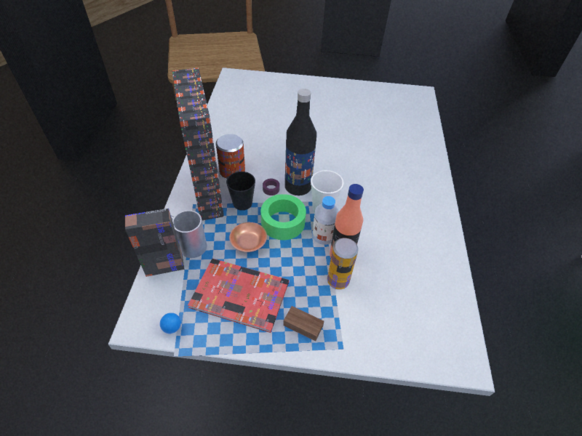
distance the can at column 342, row 263 and the box at column 155, row 241
Give it in metres.

Roughly 0.40 metres in a straight line.

The spot at pixel column 305, row 176 is less than 0.5 metres from camera, true?

no

Could you estimate how far the spot at pixel column 252, row 99 is from the camera? Give it in metres.

1.42 metres.

Depth to the box at column 155, row 241, please. Give it in metres.

0.87 metres.

